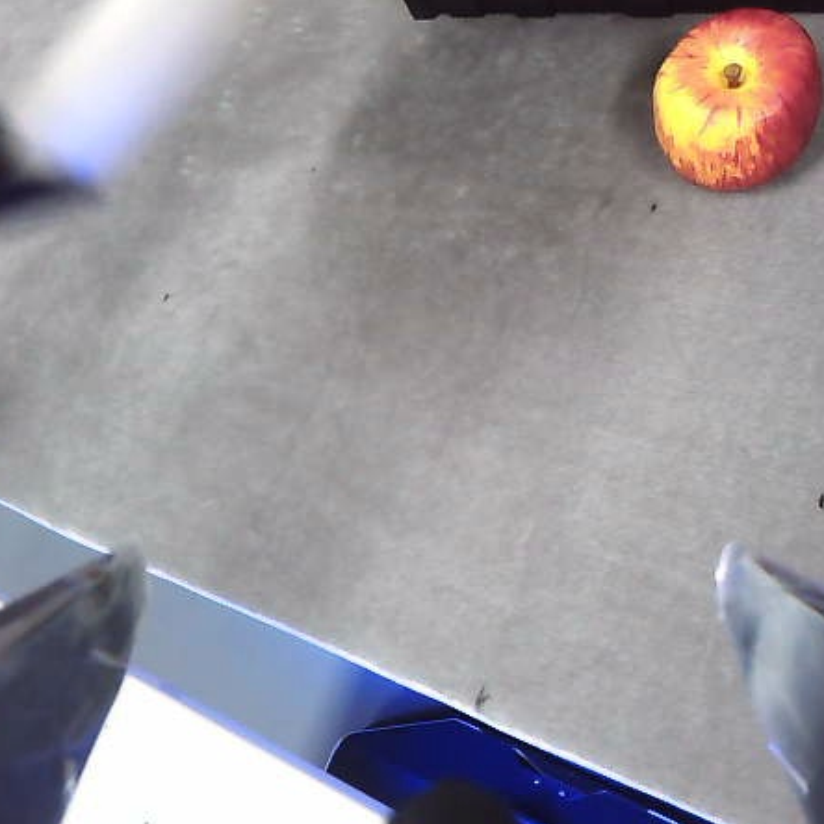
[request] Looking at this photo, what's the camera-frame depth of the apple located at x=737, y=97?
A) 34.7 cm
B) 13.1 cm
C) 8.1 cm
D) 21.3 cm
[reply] A)
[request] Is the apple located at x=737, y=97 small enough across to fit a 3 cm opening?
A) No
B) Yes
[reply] A)
